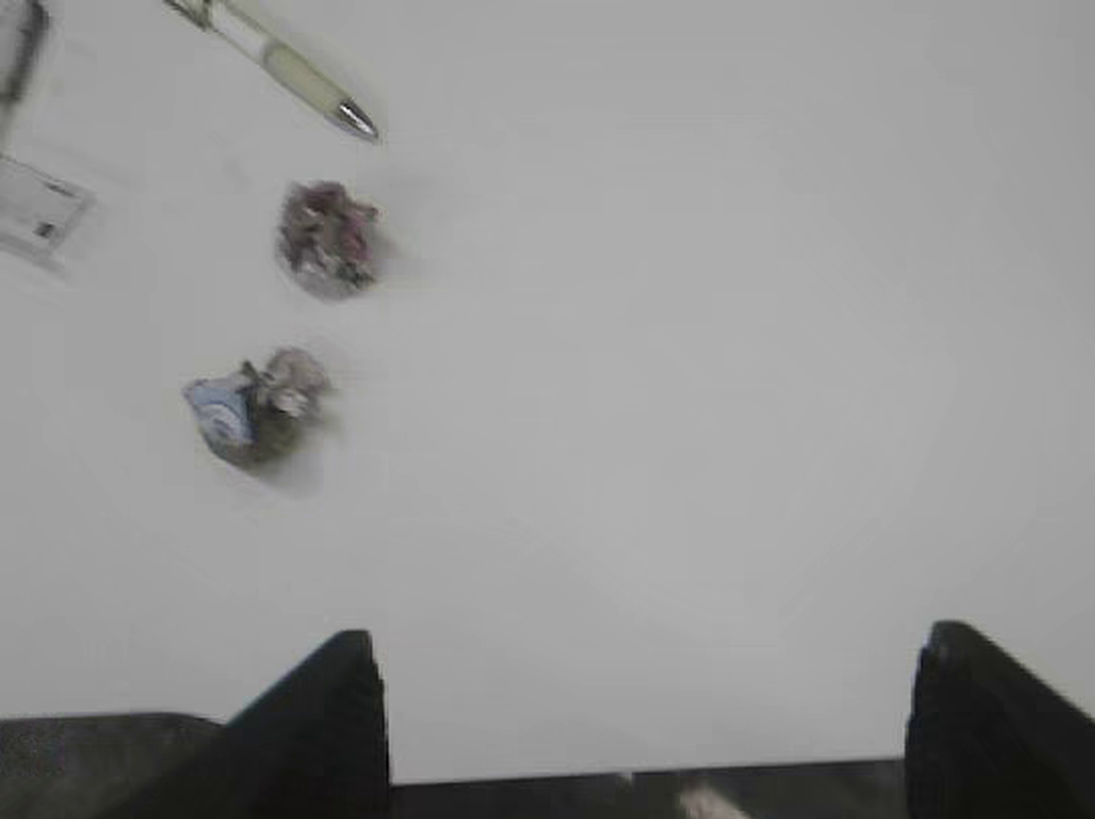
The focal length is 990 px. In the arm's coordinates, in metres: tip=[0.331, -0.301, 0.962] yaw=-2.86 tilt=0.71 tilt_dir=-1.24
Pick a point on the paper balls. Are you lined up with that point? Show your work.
Paper balls: pixel (326, 233)
Going straight down, the gripper lands at: (655, 707)
Error right in the image ≈ -0.104 m
Error up in the image ≈ 0.148 m
Image right, in the arm's axes = (cos(yaw), sin(yaw)) = (cos(-2.86), sin(-2.86)) = (-0.961, -0.278)
Image up, in the arm's axes = (-sin(yaw), cos(yaw)) = (0.278, -0.961)
Move = error right × image right + error up × image up = -0.104 × (-0.961, -0.278) + 0.148 × (0.278, -0.961) = (0.141, -0.113) m
New position = tip + move = (0.331, -0.301) + (0.141, -0.113) = (0.472, -0.414) m
Length of the move = √(0.141² + (-0.113)²) = 0.181 m
Lined up (within 0.02 m)? 0.181 ≥ 0.02, so no
